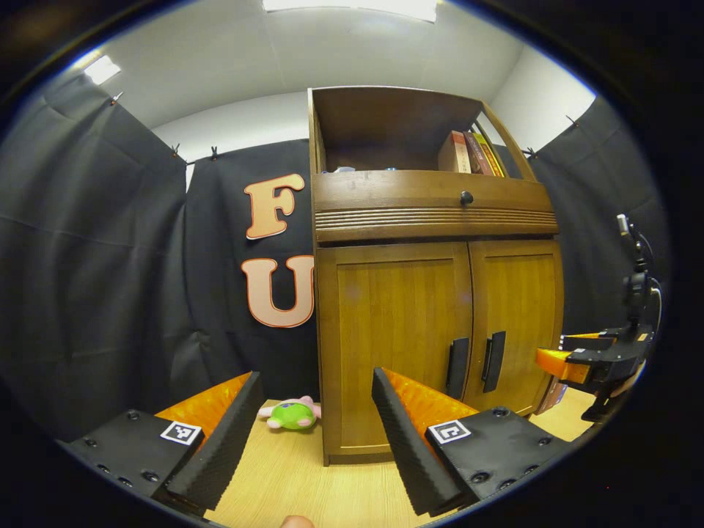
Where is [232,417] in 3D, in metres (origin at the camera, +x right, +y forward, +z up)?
(-0.051, 0.075, -0.082)

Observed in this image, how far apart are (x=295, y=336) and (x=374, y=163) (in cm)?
85.5

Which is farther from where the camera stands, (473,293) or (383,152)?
(383,152)

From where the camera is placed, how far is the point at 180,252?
81.9 centimetres

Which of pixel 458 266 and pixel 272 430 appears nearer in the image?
pixel 458 266

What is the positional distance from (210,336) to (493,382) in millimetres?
1012

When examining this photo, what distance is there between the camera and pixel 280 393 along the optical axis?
2.878 ft

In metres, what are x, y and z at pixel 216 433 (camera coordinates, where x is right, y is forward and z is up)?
(-0.051, 0.059, -0.080)

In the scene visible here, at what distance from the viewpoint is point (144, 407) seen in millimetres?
406

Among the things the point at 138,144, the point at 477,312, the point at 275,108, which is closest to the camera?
the point at 477,312

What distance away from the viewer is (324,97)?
0.581m

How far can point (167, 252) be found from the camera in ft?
2.490

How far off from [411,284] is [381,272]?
60mm

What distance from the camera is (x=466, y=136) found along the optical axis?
617 mm

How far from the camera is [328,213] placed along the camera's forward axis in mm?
395

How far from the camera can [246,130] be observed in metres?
1.183

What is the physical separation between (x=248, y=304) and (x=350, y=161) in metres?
0.788

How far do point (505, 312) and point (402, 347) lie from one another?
22.1 cm

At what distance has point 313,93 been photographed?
558 millimetres

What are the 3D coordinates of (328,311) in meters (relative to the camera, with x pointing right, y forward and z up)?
(-0.038, 0.386, -0.091)

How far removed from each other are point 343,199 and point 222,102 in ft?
6.965

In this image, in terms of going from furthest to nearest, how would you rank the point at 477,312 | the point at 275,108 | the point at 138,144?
the point at 275,108 → the point at 138,144 → the point at 477,312

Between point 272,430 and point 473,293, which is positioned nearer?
point 473,293
